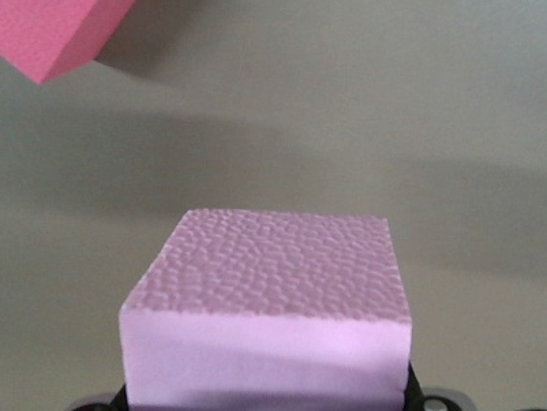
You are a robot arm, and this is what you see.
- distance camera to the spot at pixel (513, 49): 26.6 cm.
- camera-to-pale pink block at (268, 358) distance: 10.9 cm.
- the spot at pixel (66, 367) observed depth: 39.4 cm.
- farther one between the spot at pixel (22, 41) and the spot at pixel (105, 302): The spot at pixel (105, 302).
